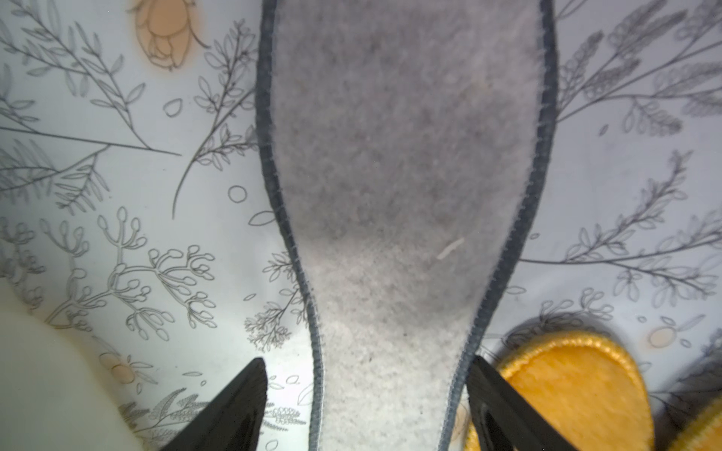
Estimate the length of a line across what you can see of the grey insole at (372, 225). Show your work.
Actual size ≈ 8.5 cm
Edges: (279, 225), (530, 225)
Size in the image = 530 - 279 = 251 px
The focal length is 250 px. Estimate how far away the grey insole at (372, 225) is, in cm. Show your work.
Depth = focal length × actual size / size in the image = 250 × 8.5 / 251 = 8.5 cm
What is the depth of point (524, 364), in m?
0.092
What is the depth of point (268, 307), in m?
0.101
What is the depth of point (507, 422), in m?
0.073
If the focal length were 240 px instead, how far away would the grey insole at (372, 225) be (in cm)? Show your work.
Depth = focal length × actual size / size in the image = 240 × 8.5 / 251 = 8.1 cm
